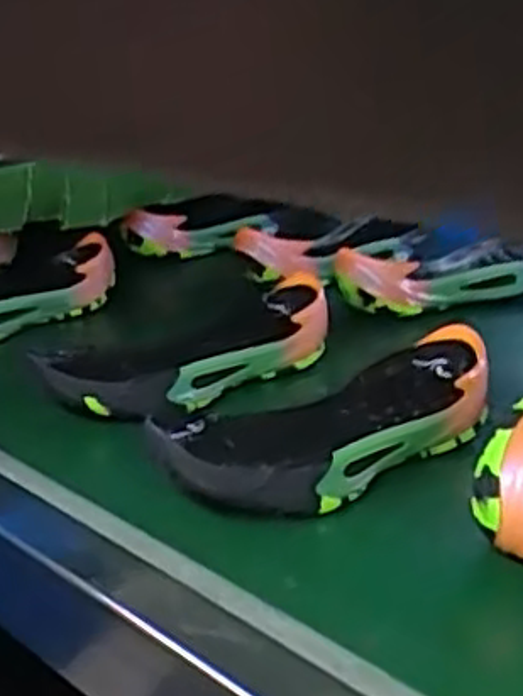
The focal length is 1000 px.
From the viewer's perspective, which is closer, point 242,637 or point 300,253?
point 242,637

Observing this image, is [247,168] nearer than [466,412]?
No

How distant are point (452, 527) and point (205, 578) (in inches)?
5.39

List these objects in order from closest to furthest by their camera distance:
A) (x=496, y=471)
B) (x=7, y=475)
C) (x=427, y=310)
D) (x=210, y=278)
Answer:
(x=496, y=471) → (x=7, y=475) → (x=427, y=310) → (x=210, y=278)

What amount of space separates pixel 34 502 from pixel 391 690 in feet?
0.861

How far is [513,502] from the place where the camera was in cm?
48.8

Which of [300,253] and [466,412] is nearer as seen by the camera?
[466,412]

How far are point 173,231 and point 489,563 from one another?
1.980ft

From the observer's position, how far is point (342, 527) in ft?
1.831

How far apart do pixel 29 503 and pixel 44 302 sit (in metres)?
0.331

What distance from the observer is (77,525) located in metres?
0.555

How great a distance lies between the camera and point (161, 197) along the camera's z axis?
0.971 metres

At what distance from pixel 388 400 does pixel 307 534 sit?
0.158 meters

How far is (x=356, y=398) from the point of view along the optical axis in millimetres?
670

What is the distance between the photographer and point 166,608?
0.474m

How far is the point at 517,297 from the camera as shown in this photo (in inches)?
35.04

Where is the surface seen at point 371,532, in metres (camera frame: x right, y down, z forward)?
(0.061, 0.103, 0.554)

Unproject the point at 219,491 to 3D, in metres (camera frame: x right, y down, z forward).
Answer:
(-0.024, 0.080, 0.553)

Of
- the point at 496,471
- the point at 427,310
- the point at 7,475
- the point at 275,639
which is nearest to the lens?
the point at 275,639

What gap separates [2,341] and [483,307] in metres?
0.411

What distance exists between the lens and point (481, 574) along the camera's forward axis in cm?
51.5

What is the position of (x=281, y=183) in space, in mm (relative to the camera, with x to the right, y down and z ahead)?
(18, -155, 998)

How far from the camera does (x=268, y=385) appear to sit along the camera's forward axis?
0.750m
